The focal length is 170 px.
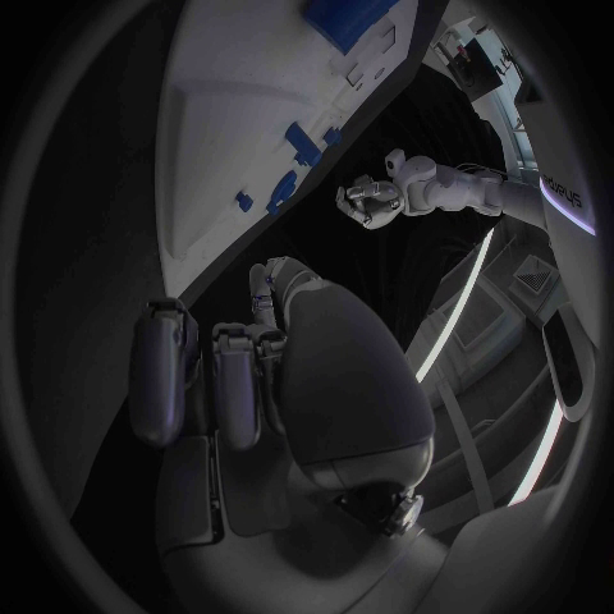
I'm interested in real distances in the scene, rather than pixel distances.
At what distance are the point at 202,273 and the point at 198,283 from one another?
2.9 cm

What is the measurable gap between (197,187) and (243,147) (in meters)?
0.04

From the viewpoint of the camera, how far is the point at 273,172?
186 millimetres

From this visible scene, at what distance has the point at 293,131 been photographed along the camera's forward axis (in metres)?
0.12

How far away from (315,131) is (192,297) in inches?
11.50

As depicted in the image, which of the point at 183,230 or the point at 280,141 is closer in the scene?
the point at 183,230

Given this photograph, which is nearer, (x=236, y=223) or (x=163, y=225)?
(x=163, y=225)

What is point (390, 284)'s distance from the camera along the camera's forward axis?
3.210 ft

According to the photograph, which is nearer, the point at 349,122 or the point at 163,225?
the point at 163,225

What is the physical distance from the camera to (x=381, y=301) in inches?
39.64

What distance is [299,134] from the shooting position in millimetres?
125

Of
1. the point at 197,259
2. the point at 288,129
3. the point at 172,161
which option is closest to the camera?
the point at 172,161

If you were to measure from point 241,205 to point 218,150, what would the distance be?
0.07 meters

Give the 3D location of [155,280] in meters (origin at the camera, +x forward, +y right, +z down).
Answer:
(0.128, -0.140, -0.020)

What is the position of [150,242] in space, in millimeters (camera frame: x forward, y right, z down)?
(96, -114, -39)

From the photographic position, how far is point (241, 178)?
12.5 cm

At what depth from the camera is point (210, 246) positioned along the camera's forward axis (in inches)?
7.69

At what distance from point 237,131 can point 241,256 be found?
0.37 meters

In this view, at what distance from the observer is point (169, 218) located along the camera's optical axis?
0.256 ft

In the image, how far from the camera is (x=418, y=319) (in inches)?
46.55

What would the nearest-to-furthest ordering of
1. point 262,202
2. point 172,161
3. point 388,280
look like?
point 172,161 < point 262,202 < point 388,280

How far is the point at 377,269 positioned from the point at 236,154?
95.3 centimetres

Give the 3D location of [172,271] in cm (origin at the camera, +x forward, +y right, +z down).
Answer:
(13.9, -12.7, -2.7)
